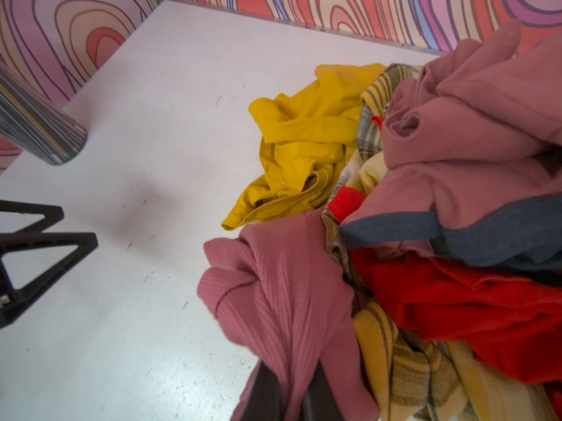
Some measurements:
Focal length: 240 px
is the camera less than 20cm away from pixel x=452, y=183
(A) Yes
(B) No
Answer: A
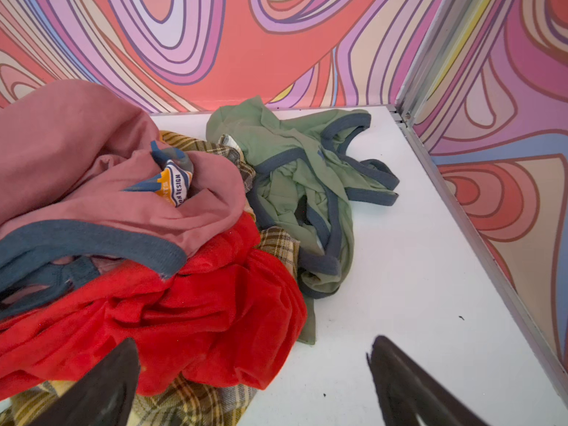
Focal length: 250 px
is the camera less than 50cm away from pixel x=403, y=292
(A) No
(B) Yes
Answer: B
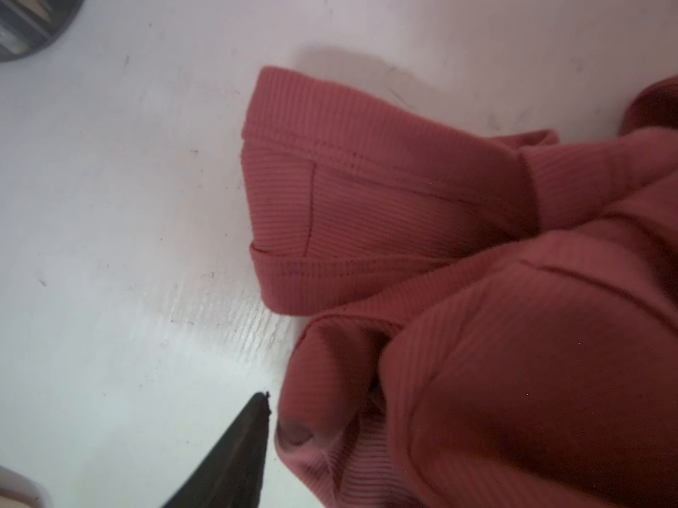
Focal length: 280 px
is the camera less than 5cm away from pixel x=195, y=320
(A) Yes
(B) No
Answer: B
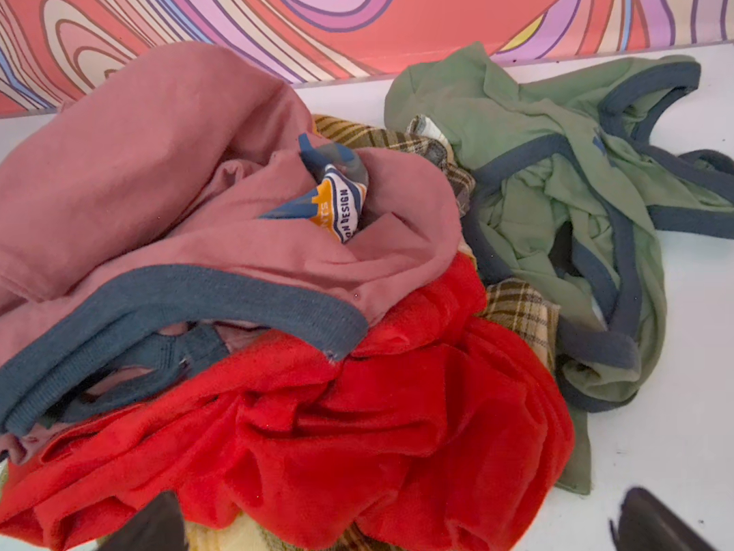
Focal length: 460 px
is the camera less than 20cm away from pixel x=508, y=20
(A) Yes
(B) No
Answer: B
